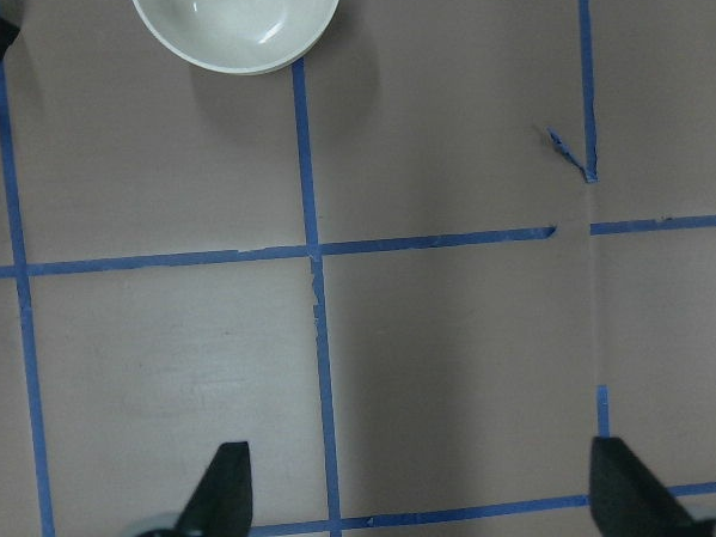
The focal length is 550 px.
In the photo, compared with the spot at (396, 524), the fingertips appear higher.
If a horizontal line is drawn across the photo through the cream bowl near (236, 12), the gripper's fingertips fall below it.
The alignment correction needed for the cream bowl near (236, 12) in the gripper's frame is 12.4 cm left and 21.5 cm up.
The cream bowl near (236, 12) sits 39.4 cm from the gripper's fingertips.
